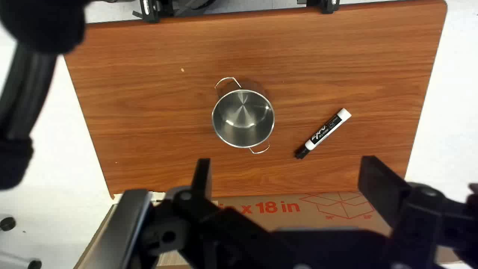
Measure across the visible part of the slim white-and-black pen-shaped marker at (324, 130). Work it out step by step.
True span ≈ 12.5 cm
Edge pixels: (295, 157), (348, 111)
Apparent span = √((348 − 295)² + (157 − 111)²) = 70 px
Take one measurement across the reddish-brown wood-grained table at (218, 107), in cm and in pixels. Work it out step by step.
True span ≈ 58.9 cm
Edge pixels: (85, 117), (425, 92)
Apparent span = √((425 − 85)² + (117 − 92)²) = 341 px
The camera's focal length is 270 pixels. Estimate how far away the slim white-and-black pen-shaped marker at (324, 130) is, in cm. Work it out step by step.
Depth = focal length × true span / apparent span = 270 × 12.5 / 70 = 48.2 cm
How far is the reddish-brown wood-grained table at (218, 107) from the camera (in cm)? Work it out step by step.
Depth = focal length × true span / apparent span = 270 × 58.9 / 341 = 46.6 cm
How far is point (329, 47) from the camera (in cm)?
43.0
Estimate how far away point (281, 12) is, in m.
0.413
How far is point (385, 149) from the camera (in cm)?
51.3
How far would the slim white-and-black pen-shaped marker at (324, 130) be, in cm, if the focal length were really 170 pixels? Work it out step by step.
Depth = focal length × true span / apparent span = 170 × 12.5 / 70 = 30.4 cm
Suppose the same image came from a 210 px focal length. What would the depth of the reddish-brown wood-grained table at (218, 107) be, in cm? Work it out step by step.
Depth = focal length × true span / apparent span = 210 × 58.9 / 341 = 36.3 cm
